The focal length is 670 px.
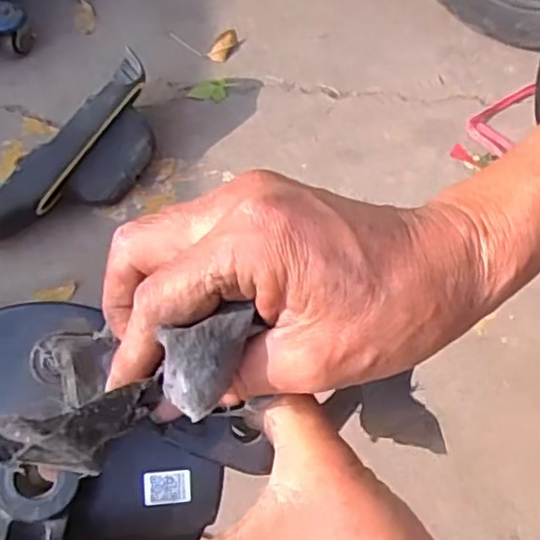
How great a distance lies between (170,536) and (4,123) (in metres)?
0.734

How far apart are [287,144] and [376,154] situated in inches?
4.25

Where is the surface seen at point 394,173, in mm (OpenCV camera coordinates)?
(148, -113, 791)

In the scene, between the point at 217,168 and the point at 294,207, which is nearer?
the point at 294,207

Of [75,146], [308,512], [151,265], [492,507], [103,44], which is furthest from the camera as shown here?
[103,44]

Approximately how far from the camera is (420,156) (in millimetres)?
801

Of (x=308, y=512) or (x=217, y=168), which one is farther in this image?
(x=217, y=168)

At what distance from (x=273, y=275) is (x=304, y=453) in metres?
0.064

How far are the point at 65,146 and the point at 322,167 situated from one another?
0.289 m

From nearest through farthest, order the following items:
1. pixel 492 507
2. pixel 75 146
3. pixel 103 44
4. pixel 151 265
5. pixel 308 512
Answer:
pixel 308 512 → pixel 151 265 → pixel 492 507 → pixel 75 146 → pixel 103 44

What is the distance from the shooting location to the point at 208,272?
0.705 feet

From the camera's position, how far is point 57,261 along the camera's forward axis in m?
0.768

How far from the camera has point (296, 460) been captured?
0.229m

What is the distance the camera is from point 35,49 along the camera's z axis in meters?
0.906

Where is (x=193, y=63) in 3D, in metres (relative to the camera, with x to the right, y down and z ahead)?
(-0.098, -0.264, 0.878)

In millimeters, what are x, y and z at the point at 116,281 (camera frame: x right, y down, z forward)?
(-55, 4, 243)

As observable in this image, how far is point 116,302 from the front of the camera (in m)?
0.245

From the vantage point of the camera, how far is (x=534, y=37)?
2.726ft

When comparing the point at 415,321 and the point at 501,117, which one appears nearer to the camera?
the point at 415,321

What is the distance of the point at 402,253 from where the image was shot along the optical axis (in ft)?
0.737

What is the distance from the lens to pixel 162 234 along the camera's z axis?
238 millimetres

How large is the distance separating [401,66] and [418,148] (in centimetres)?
13.0

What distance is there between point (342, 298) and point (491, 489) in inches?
18.66
